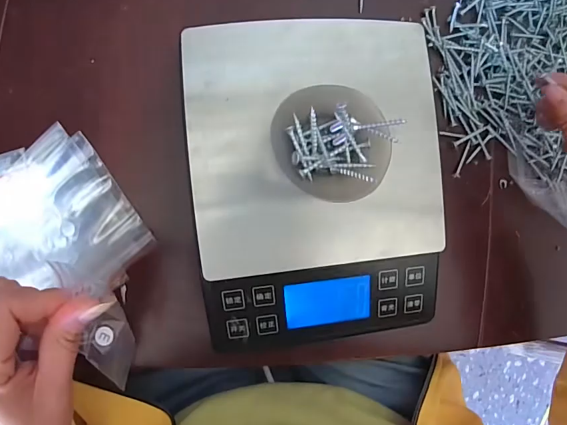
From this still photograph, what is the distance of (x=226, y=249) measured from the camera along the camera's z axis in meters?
0.250

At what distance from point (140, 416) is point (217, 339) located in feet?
0.370

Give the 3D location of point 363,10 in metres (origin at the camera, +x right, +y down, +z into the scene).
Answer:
(0.058, -0.157, 0.283)

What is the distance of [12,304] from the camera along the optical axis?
0.142 meters

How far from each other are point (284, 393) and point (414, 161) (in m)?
0.195

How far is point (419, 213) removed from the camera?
10.17 inches

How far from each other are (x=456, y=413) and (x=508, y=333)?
0.280 feet

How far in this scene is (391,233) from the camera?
25.9 centimetres

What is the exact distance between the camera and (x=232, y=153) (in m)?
0.244

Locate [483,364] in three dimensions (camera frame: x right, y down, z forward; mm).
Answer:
(493, 363, 872)

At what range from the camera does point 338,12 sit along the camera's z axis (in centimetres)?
28.2

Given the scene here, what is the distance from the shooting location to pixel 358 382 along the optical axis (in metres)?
0.332

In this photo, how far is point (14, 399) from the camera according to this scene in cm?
13.8

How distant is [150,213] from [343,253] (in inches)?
5.29

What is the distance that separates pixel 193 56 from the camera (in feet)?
0.781

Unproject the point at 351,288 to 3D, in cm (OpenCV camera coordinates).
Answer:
(4.6, 5.1, 27.2)
